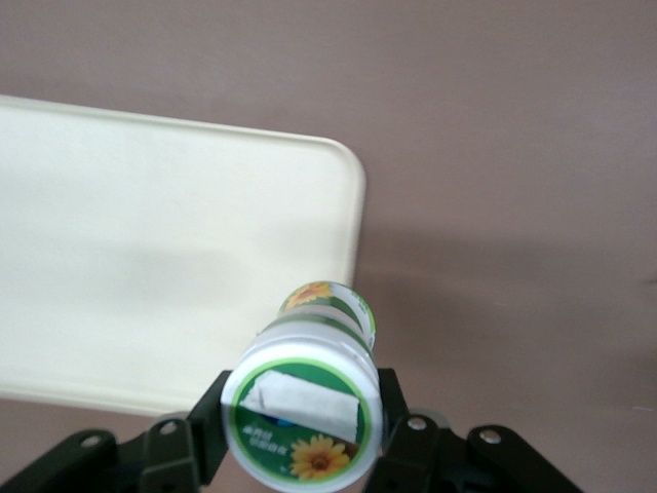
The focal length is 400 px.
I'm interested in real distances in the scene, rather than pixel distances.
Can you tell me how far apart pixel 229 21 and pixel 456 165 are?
0.21m

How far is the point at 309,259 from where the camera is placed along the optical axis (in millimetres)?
343

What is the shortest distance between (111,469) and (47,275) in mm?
328

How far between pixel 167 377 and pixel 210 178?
0.634ft

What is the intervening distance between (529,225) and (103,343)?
39.7 cm

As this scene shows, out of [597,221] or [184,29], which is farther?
[597,221]

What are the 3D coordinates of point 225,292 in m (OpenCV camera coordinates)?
(-0.096, 0.040, 0.352)

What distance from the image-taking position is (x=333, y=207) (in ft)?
1.09

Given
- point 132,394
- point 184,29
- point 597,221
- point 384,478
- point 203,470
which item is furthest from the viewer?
point 132,394

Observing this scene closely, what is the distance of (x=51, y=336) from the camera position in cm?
36.6

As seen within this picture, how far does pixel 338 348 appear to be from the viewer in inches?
4.71

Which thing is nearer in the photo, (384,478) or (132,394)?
(384,478)

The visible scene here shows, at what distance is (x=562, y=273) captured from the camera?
13.51 inches

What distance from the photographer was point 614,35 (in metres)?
0.30

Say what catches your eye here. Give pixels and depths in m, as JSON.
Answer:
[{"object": "cream tray", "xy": [155, 257], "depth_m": 0.347}, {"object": "green gum", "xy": [306, 395], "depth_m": 0.118}]

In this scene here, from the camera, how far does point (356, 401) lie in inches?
4.64

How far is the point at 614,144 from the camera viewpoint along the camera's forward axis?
1.043 ft

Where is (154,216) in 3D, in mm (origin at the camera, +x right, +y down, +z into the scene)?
(-154, -27, 339)
